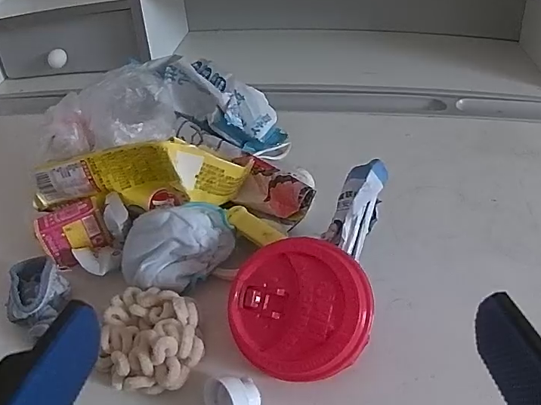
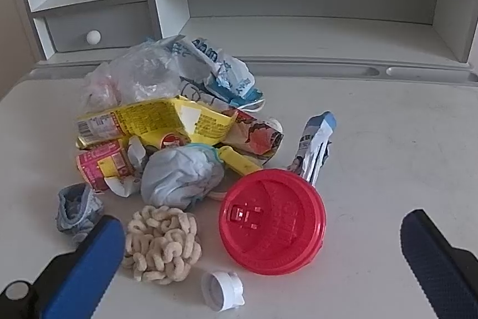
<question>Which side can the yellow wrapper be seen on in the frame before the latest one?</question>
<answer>left</answer>
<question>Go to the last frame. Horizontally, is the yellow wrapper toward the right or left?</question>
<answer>left</answer>
